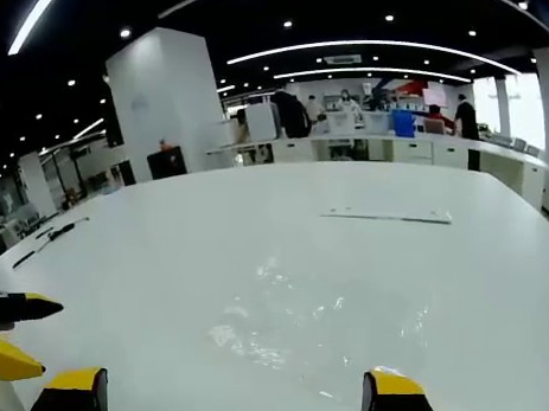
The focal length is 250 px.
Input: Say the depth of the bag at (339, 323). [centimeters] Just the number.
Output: 25
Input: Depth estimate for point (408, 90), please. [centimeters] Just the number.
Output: 475
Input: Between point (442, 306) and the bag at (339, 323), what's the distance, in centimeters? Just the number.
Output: 14
